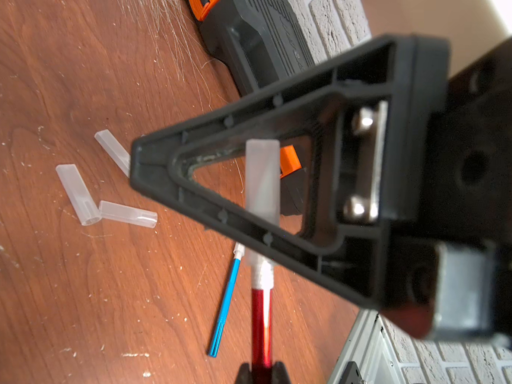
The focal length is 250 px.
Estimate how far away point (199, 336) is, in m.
0.22
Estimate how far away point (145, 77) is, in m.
0.26
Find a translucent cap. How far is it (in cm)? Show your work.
Pixel: (79, 195)
Endpoints: (65, 164), (93, 223)
Apparent size = sqrt((93 - 65)^2 + (223 - 164)^2) = 65 px
True size: about 4.2 cm
Distance = focal length * true size / apparent size = 250 * 4.2 / 65 = 16.2 cm
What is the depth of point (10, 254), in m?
0.14
